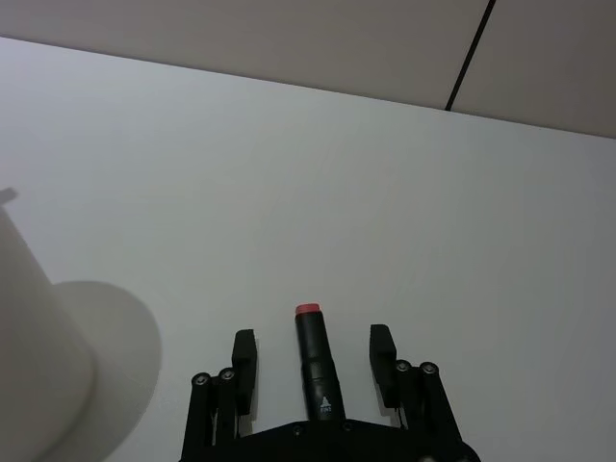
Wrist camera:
Query: How far is the surface at 58,74 from where the picture was taken, in centimetres?
Result: 31 centimeters
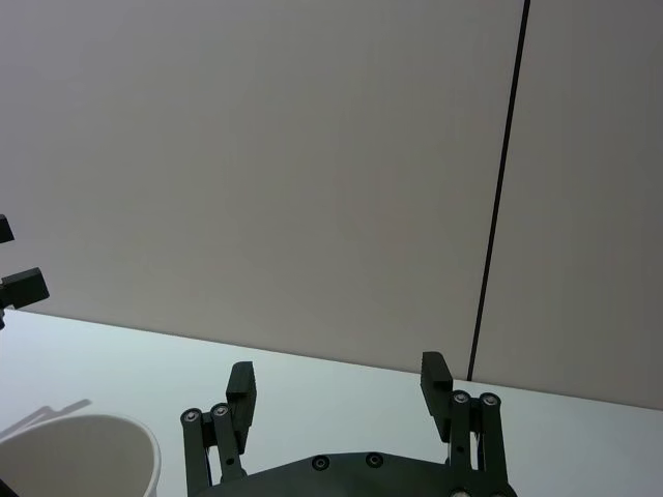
Query: How far is the surface at 107,398 from where the picture was taken, in centimetres?
Result: 41 centimeters
